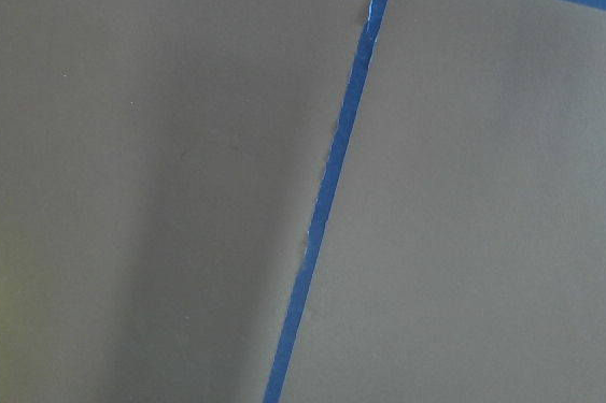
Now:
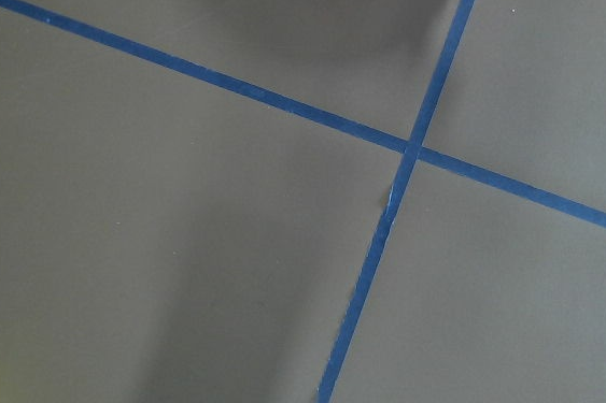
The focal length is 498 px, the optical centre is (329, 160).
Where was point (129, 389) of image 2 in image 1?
[111, 249]
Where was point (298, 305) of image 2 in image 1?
[277, 146]
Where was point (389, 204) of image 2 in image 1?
[369, 19]
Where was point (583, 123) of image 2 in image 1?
out of view
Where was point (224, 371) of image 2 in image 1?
[206, 222]
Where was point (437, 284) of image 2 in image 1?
[432, 106]
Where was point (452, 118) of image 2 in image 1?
out of view
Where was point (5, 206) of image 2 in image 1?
out of view
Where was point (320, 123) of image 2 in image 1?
out of view
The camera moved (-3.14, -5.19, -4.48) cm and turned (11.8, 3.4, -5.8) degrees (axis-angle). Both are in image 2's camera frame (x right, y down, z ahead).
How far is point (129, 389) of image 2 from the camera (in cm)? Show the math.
In image 1: (111, 249)
Lens distortion: small
With the camera's turn undone = (111, 249) rotated by (-11.8, -3.4, 5.8) degrees = (47, 338)
Disparity in x = 47 - 129 = -82 px
Pixels from centre = 47 - 329 = -282 px
Depth = (focal length * move right - pixels from centre * move ahead) / disparity = (498 * (-3.14) - (-282) * (-4.48)) / (-82) = (-1563.72 - 1263.36) / (-82) = -2827.08 / (-82) = 34.5 cm
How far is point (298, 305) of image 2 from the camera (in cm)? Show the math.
In image 1: (277, 146)
Lens distortion: small
With the camera's turn undone = (277, 146) rotated by (-11.8, -3.4, 5.8) degrees = (242, 243)
Disparity in y = 243 - 305 = -62 px
Pixels from centre = 243 - 160 = 83 px
Depth = (focal length * move down - pixels from centre * move ahead) / disparity = (498 * (-5.19) - 83 * (-4.48)) / (-62) = (-2584.62 - (-371.84)) / (-62) = -2212.78 / (-62) = 35.7 cm
